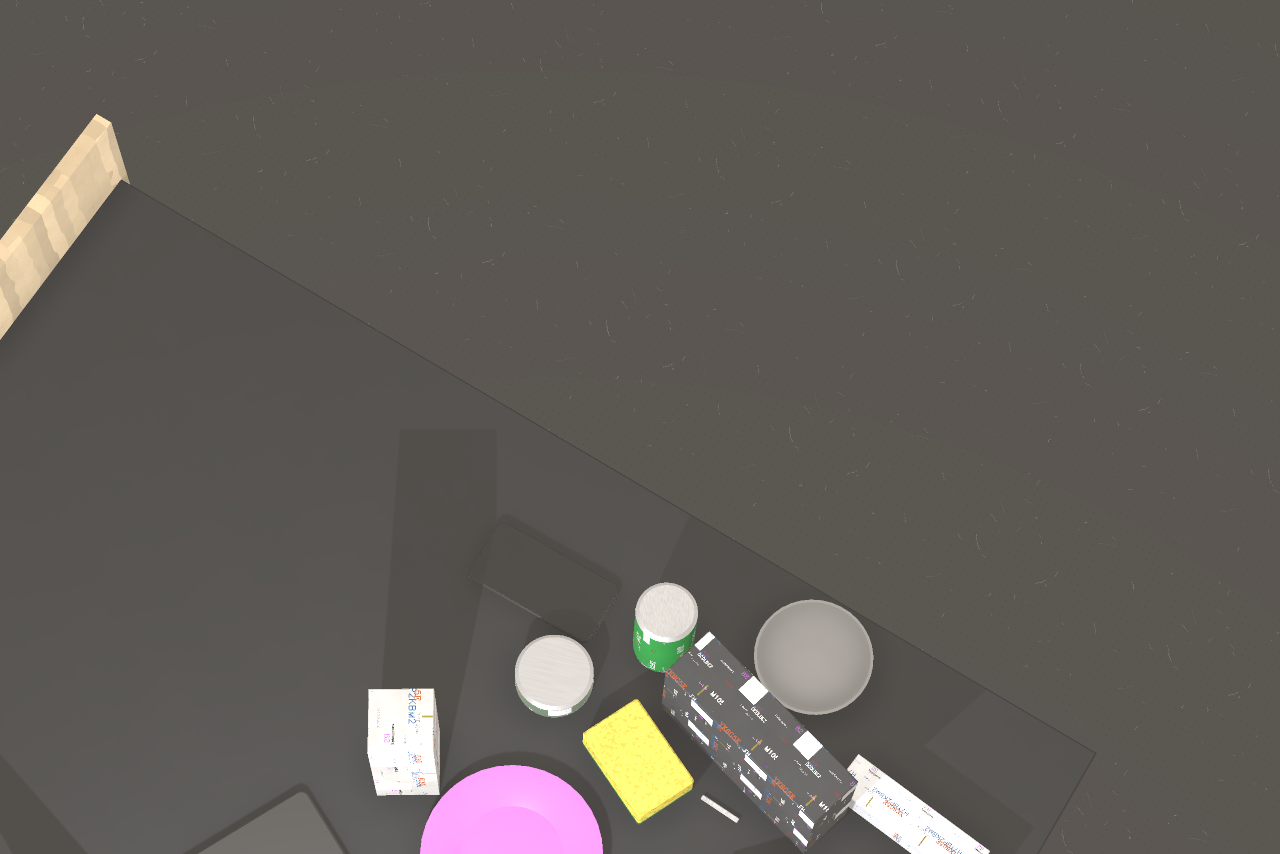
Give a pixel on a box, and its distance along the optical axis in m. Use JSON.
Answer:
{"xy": [757, 742], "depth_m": 3.131}

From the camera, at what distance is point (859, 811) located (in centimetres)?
324.3

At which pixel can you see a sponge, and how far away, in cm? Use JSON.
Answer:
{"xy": [637, 761], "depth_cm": 322.9}

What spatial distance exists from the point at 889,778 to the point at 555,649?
1.258 feet

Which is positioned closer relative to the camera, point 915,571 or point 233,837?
point 233,837

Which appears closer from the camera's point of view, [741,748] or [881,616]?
[741,748]

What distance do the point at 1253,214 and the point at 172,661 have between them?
5.815 ft

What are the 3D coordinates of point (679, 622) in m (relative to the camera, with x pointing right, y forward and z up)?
(0.042, 3.198, -0.206)

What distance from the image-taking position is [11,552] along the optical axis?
3.333 metres

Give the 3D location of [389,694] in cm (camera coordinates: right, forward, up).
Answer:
(-25.6, 310.0, -27.3)

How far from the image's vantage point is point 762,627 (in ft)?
10.800

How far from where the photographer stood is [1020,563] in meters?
4.081

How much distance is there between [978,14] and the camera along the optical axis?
4373mm

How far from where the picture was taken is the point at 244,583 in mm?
3328

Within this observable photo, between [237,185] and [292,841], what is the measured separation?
4.282 feet

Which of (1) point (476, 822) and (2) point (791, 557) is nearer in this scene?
(1) point (476, 822)

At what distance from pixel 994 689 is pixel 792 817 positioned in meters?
0.911

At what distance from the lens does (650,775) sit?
322.4 centimetres

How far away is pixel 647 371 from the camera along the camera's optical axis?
4.164 m
